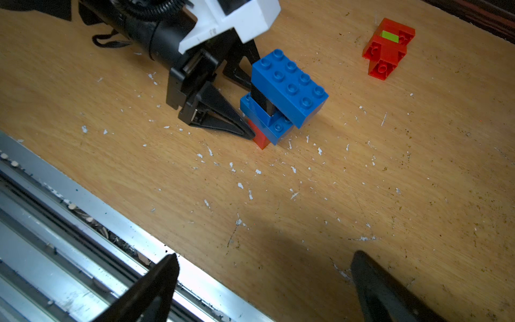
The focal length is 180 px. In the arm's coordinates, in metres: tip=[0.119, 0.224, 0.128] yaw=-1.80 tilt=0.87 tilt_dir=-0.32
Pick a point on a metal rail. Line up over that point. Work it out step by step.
Metal rail: at (84, 223)
Spot straight below the gripper: (249, 251)
Offset right in the image ≈ -0.197 m
Offset up in the image ≈ 0.026 m
Image right, in the arm's axes = (cos(yaw), sin(yaw)) = (cos(-1.80), sin(-1.80)) = (-0.227, -0.974)
Image up, in the arm's axes = (-sin(yaw), cos(yaw)) = (0.974, -0.227)
Move = offset right × image right + offset up × image up = -0.197 × (-0.227, -0.974) + 0.026 × (0.974, -0.227) = (0.070, 0.186) m
Target = tip + move = (0.119, 0.224) + (0.070, 0.186) = (0.189, 0.410) m
Distance to move = √(0.070² + 0.186²) = 0.199 m
Lined up before moving (within 0.02 m)? 0.199 ≥ 0.02, so no
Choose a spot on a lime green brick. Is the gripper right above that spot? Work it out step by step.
Lime green brick: at (389, 36)
Spot straight below the gripper: (249, 251)
Offset right in the image ≈ 0.240 m
Offset up in the image ≈ 0.332 m
Image right, in the arm's axes = (cos(yaw), sin(yaw)) = (cos(-1.80), sin(-1.80)) = (-0.227, -0.974)
Image up, in the arm's axes = (-sin(yaw), cos(yaw)) = (0.974, -0.227)
Move = offset right × image right + offset up × image up = 0.240 × (-0.227, -0.974) + 0.332 × (0.974, -0.227) = (0.269, -0.309) m
Target = tip + move = (0.119, 0.224) + (0.269, -0.309) = (0.388, -0.085) m
Distance to move = √(0.269² + (-0.309)²) = 0.410 m
Lined up (within 0.02 m)? 0.410 ≥ 0.02, so no
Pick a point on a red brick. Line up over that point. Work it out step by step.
Red brick: at (259, 140)
Spot straight below the gripper: (249, 251)
Offset right in the image ≈ 0.008 m
Offset up in the image ≈ 0.126 m
Image right, in the arm's axes = (cos(yaw), sin(yaw)) = (cos(-1.80), sin(-1.80)) = (-0.227, -0.974)
Image up, in the arm's axes = (-sin(yaw), cos(yaw)) = (0.974, -0.227)
Move = offset right × image right + offset up × image up = 0.008 × (-0.227, -0.974) + 0.126 × (0.974, -0.227) = (0.121, -0.036) m
Target = tip + move = (0.119, 0.224) + (0.121, -0.036) = (0.240, 0.188) m
Distance to move = √(0.121² + (-0.036)²) = 0.126 m
Lined up before moving (within 0.02 m)? 0.126 ≥ 0.02, so no
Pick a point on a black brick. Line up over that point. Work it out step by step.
Black brick: at (261, 102)
Spot straight below the gripper: (249, 251)
Offset right in the image ≈ 0.004 m
Offset up in the image ≈ 0.133 m
Image right, in the arm's axes = (cos(yaw), sin(yaw)) = (cos(-1.80), sin(-1.80)) = (-0.227, -0.974)
Image up, in the arm's axes = (-sin(yaw), cos(yaw)) = (0.974, -0.227)
Move = offset right × image right + offset up × image up = 0.004 × (-0.227, -0.974) + 0.133 × (0.974, -0.227) = (0.129, -0.034) m
Target = tip + move = (0.119, 0.224) + (0.129, -0.034) = (0.248, 0.190) m
Distance to move = √(0.129² + (-0.034)²) = 0.133 m
Lined up before moving (within 0.02 m)? 0.133 ≥ 0.02, so no
